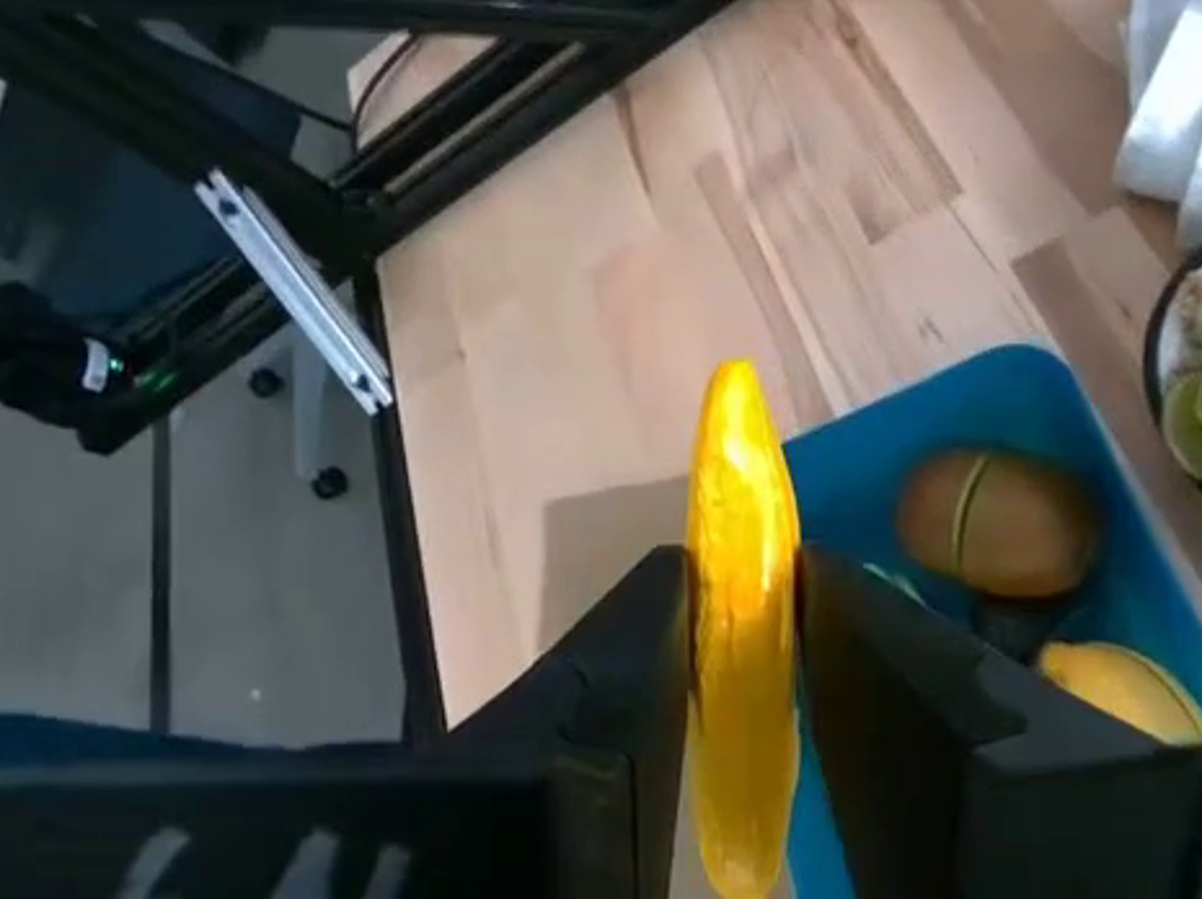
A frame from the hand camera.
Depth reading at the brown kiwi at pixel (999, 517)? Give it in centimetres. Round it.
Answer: Relative to the camera, the brown kiwi at pixel (999, 517) sits at a depth of 25 centimeters.
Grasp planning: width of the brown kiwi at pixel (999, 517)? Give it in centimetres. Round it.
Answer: The brown kiwi at pixel (999, 517) has a width of 6 centimeters.
